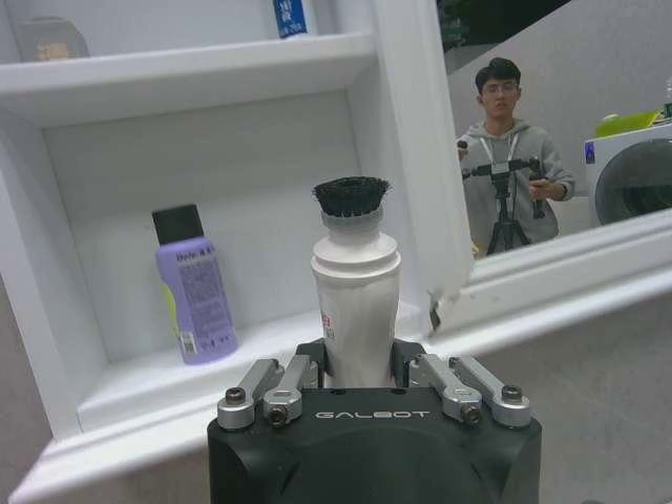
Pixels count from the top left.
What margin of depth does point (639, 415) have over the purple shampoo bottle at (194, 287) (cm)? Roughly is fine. 24
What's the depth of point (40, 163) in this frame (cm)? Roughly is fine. 29
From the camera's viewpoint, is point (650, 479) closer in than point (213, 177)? no
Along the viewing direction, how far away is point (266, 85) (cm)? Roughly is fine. 33
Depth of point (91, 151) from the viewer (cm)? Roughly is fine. 32
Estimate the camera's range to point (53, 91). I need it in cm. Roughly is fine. 26
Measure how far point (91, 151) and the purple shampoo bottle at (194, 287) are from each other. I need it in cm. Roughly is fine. 14
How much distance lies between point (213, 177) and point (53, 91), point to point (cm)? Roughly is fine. 13
